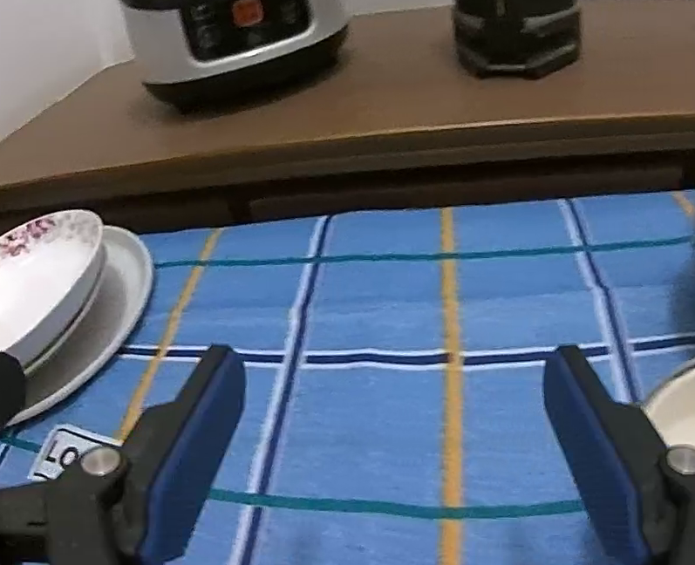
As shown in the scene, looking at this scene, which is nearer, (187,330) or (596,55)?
(187,330)

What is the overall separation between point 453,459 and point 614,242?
0.165 meters

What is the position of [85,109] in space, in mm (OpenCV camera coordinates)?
(-321, -198, 566)

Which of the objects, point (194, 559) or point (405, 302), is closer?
point (194, 559)

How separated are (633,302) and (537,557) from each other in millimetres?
143

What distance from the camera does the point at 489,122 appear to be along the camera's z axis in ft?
1.083

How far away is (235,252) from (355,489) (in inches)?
7.48

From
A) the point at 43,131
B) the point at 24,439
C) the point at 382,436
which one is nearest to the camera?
the point at 382,436

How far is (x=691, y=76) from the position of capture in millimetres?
342

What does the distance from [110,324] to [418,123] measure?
0.241 m

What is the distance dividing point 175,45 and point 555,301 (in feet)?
1.139

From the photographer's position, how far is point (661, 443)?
0.253 feet

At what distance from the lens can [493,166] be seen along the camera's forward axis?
1.148 feet

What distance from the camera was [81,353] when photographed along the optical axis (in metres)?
0.287

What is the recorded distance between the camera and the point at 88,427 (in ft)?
0.819

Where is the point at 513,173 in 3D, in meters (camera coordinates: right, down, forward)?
(0.114, -0.074, 0.349)

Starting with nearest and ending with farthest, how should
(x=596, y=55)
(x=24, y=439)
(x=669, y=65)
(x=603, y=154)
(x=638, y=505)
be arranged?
(x=638, y=505), (x=24, y=439), (x=603, y=154), (x=669, y=65), (x=596, y=55)

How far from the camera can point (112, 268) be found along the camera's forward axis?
0.359 m

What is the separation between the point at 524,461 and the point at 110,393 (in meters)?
0.210

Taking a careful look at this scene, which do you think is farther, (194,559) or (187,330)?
(187,330)

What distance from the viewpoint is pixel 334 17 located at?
43.0 centimetres

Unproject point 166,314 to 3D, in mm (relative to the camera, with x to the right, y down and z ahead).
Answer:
(-109, 21, 311)

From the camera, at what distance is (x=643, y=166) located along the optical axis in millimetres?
328
